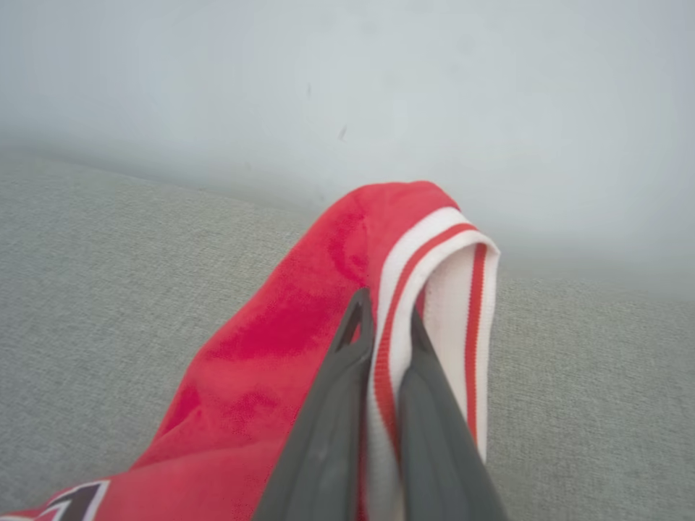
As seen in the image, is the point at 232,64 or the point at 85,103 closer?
the point at 232,64

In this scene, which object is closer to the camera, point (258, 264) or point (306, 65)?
point (258, 264)

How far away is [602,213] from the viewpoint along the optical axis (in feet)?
1.098

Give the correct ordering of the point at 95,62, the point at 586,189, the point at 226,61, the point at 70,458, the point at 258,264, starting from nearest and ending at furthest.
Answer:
the point at 70,458 < the point at 258,264 < the point at 586,189 < the point at 226,61 < the point at 95,62

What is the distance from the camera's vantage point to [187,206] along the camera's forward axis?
303mm

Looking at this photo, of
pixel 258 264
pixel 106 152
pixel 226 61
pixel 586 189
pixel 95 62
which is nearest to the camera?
pixel 258 264

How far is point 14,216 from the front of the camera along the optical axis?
300 millimetres

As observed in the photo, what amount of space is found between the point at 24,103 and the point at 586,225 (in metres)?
0.691

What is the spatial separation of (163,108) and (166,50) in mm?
66

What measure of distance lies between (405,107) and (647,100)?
20.2 cm

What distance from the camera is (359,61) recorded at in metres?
0.331

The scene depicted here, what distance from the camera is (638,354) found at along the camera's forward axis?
0.180 metres

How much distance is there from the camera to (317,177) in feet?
1.404

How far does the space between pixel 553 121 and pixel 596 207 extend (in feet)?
0.337

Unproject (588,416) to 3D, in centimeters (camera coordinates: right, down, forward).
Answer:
(11.9, 7.7, 15.6)

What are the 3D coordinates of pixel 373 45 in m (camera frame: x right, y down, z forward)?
(0.024, -0.184, 0.318)

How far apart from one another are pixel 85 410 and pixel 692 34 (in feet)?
1.449

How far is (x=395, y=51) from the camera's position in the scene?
31.4cm

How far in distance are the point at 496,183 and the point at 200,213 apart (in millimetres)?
276

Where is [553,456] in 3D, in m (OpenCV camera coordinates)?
(0.094, 0.089, 0.145)

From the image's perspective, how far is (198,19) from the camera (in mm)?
360

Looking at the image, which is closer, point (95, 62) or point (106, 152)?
point (95, 62)

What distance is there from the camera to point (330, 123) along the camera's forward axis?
380 millimetres
